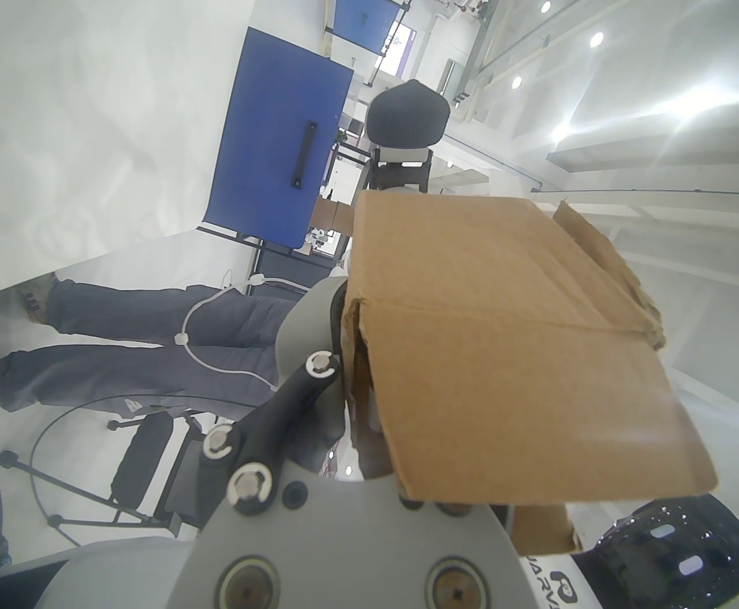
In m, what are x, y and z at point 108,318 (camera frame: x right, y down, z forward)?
(-0.811, 0.046, 0.856)

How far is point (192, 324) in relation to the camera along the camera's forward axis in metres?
0.867

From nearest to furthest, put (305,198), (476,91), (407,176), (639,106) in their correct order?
(407,176), (305,198), (639,106), (476,91)

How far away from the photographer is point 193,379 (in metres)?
0.747

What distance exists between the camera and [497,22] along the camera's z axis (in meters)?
4.876

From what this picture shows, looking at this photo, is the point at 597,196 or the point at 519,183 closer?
the point at 597,196

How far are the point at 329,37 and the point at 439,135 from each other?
6144mm

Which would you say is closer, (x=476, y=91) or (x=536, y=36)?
(x=536, y=36)

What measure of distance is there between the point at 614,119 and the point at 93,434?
742.8cm

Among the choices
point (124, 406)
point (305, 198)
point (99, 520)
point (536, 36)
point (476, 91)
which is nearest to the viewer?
point (305, 198)

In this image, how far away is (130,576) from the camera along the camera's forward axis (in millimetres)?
246

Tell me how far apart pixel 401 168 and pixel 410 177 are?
1.0 centimetres

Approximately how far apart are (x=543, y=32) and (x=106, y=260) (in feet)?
22.368

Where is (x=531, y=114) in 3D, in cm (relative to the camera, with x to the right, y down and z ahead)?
(352.1, -388.6, 539.3)

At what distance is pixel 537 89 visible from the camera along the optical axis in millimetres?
5123

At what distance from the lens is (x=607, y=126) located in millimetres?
4414

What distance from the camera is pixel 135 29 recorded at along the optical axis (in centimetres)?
21.0

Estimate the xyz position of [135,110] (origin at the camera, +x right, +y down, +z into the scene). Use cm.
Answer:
(-21.7, -18.8, 25.0)

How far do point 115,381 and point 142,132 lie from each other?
2.284 feet

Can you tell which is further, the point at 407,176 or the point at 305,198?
the point at 305,198

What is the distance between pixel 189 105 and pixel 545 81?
7144 millimetres

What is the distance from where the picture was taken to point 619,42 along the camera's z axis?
353.4cm

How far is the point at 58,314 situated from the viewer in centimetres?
83.1
